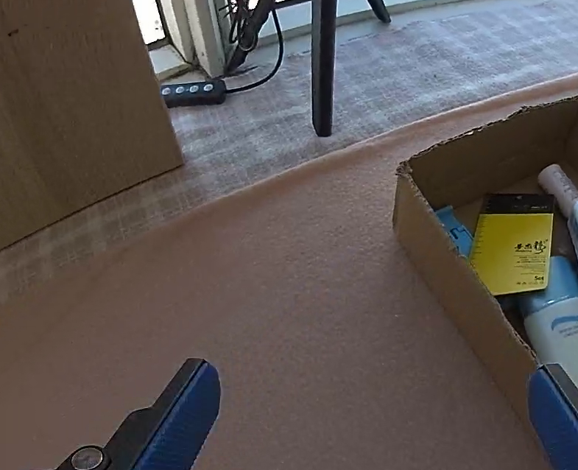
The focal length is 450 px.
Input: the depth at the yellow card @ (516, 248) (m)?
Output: ~0.242 meters
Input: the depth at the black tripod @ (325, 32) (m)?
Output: ~0.321 meters
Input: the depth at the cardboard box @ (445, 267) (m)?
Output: ~0.226 meters
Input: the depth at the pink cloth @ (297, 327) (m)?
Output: ~0.265 meters
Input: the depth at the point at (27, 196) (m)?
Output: ~0.317 meters
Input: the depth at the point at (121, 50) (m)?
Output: ~0.279 meters
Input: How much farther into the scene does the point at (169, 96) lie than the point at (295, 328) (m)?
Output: ~0.134 meters
